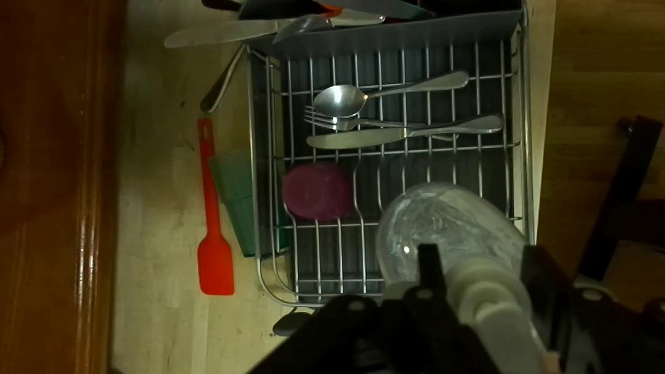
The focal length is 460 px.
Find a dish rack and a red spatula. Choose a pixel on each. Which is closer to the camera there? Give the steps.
Dish rack: at (316, 268), depth ≈ 60.4 cm
Red spatula: at (214, 253), depth ≈ 66.9 cm
Compare the depths: 60.4 < 66.9
Closer: dish rack
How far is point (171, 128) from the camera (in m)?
0.678
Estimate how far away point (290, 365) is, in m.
0.096
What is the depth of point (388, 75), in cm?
57.1
